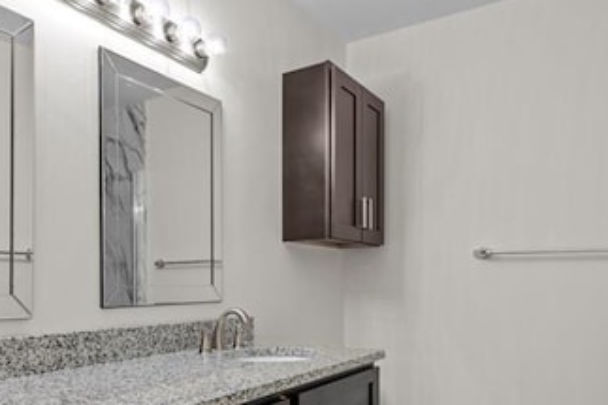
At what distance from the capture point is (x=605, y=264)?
2.56 metres

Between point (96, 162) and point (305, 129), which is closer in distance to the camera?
point (96, 162)

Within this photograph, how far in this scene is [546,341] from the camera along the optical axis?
103 inches

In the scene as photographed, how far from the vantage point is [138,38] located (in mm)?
1749

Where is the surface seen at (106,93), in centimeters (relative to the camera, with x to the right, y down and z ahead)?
(-57, -31, 161)

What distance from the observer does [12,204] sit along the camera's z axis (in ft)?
4.16

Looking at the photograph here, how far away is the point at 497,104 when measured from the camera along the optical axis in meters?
2.83

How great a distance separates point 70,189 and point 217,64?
0.91 m

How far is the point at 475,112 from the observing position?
2.87 metres

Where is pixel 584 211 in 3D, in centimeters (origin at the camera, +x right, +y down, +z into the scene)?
(113, 6, 262)

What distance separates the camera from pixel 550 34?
2.79 metres

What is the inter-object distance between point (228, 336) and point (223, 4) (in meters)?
1.25

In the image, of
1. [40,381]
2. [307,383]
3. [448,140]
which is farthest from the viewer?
[448,140]

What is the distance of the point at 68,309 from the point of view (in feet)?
4.55

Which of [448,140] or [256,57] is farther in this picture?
[448,140]

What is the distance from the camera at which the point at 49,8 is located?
4.79ft

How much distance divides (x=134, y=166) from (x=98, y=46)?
0.35m

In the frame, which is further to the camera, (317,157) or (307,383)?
(317,157)

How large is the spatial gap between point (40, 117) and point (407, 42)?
6.91 feet

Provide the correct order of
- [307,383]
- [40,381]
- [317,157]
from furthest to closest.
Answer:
[317,157] → [307,383] → [40,381]

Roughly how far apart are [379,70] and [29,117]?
2.11 m

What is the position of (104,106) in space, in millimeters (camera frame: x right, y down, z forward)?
(-574, -275, 1593)

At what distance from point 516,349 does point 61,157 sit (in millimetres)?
2125
